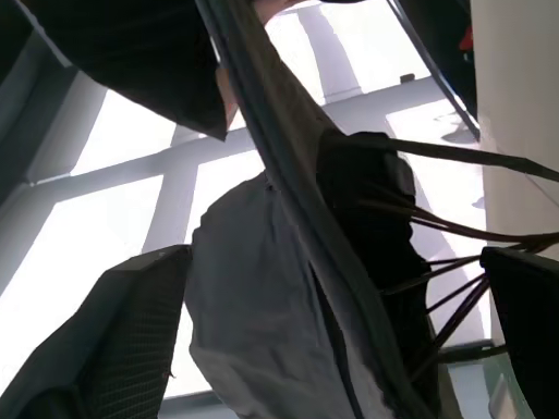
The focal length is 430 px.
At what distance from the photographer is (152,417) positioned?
3.05 inches

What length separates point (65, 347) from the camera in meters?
0.06

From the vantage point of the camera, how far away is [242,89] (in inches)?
3.24

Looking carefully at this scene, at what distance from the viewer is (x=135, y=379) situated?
0.234 ft

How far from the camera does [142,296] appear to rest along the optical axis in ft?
0.25

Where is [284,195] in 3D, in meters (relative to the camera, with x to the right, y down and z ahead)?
(0.001, -0.002, 0.076)

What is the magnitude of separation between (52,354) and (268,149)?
45 millimetres

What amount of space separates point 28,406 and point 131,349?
0.02m

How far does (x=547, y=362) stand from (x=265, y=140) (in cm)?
6.5

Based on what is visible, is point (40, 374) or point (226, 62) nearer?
point (40, 374)

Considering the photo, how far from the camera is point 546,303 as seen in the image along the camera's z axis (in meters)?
0.07

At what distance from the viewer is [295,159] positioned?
0.07m

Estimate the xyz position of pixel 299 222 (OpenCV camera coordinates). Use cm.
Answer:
(0.4, 0.2, 7.7)

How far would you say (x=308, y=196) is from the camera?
0.08 m

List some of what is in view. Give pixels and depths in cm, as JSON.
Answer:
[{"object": "brim", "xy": [303, 234], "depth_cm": 7.8}]
